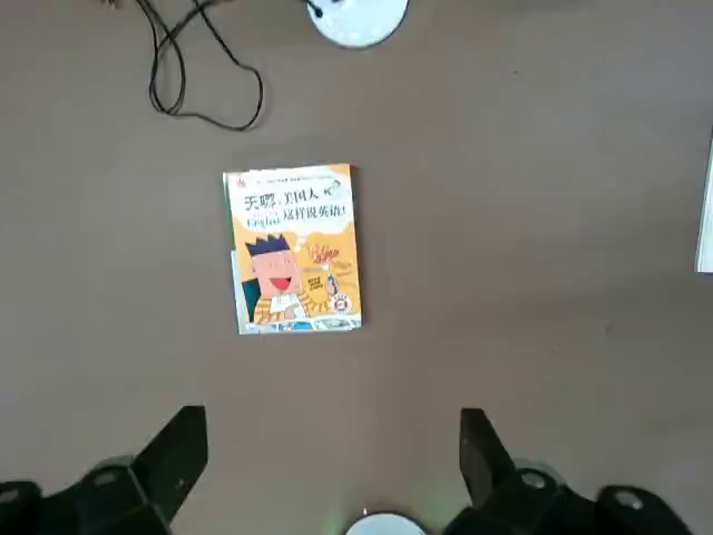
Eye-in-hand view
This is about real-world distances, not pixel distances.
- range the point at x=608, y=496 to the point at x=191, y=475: 111 millimetres.
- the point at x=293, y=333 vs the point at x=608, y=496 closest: The point at x=608, y=496.
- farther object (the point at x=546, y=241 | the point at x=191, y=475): The point at x=546, y=241.
